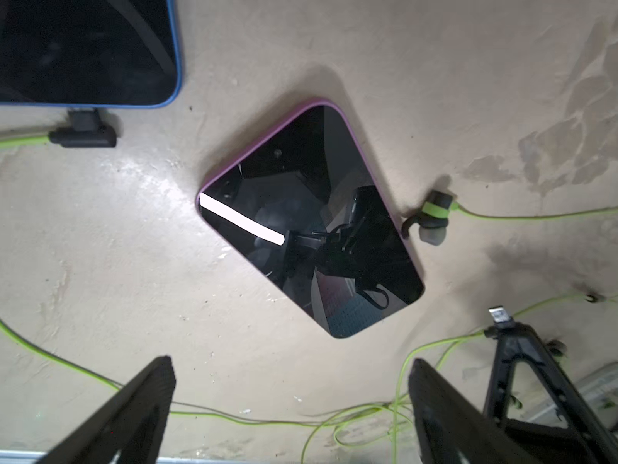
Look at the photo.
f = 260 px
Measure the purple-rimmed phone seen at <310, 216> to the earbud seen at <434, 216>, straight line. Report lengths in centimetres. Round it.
7

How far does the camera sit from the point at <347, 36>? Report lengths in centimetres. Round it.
9

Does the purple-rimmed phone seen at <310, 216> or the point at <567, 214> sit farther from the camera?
point at <567, 214>

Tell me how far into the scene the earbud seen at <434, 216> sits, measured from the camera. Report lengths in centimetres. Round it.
14

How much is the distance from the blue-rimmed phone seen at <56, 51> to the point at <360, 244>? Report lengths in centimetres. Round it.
14

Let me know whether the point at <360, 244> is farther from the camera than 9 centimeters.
Yes.

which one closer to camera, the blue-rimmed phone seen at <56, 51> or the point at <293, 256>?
blue-rimmed phone seen at <56, 51>

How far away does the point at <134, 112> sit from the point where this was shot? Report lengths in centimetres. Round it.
9

